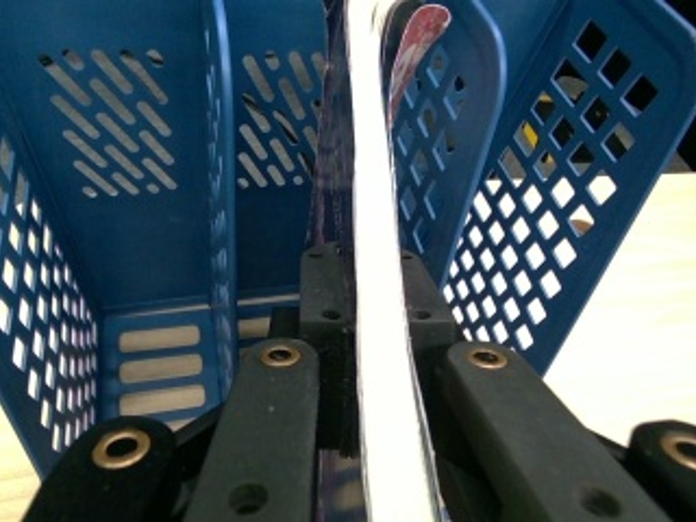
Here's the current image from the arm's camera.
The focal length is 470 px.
Prompt: How far does the camera sit from the point at [155, 349]? No need to be exact. Write numbers in words.
Response: thirty-four centimetres

Prompt: Can you tell how far the point at [272, 225] is from the camera? No need to be exact. Write numbers in words.
Response: thirty-one centimetres

Prompt: For the log: distance between the point at [155, 349] and the point at [536, 235]? No need to be exact. Write numbers in words.
Response: twenty-seven centimetres

Prompt: Let me know the depth of the point at [536, 235]. No need to be exact. Write numbers in words.
Response: twenty-six centimetres

Prompt: Would you say the point at [520, 205] is behind the point at [440, 390], depth-wise, from the camera's view? Return a boolean.
Response: true

Prompt: Tell me: the point at [475, 216] or the point at [98, 79], which is nearer the camera?
Response: the point at [98, 79]

